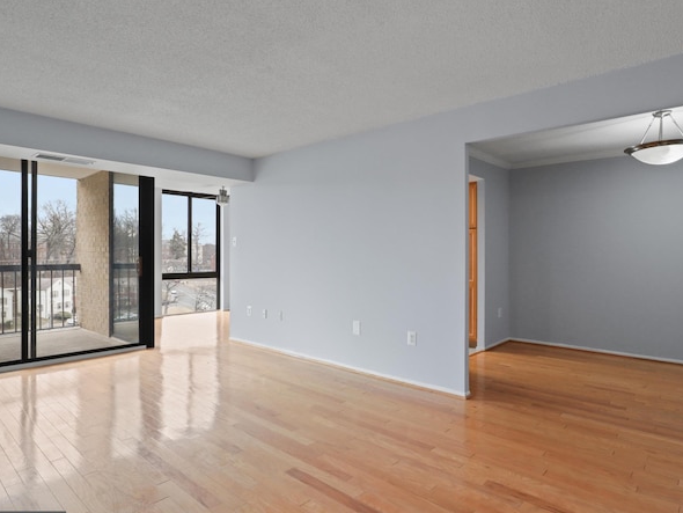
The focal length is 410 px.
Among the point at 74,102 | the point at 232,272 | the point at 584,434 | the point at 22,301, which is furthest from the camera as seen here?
the point at 232,272

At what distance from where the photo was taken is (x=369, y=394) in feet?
11.6

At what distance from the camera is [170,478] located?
2193mm

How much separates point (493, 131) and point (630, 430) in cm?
239

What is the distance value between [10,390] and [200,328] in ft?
10.4

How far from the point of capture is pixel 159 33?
90.2 inches

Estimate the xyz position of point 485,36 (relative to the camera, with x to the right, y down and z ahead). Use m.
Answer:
(0.81, -1.24, 2.33)

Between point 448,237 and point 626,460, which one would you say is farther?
point 448,237

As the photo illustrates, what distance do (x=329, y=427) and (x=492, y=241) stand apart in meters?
3.55

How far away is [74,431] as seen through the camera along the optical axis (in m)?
2.77

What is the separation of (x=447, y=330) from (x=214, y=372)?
7.75 ft

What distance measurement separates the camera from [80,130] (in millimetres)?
3968

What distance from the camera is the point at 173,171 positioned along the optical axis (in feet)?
15.6

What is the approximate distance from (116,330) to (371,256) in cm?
337

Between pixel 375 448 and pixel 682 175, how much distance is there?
14.9 ft

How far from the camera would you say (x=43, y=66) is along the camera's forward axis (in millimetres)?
2734

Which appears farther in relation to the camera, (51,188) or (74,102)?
(51,188)

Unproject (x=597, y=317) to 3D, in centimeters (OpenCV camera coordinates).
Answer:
(318, 76, 504)

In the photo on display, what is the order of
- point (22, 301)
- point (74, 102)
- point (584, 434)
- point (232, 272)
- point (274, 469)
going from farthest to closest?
point (232, 272)
point (22, 301)
point (74, 102)
point (584, 434)
point (274, 469)

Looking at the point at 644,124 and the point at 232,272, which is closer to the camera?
the point at 644,124

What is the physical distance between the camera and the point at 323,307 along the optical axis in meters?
4.57

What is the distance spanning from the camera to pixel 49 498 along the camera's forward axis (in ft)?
6.58

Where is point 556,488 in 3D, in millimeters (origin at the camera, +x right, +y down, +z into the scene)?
(1117, 1204, 2103)
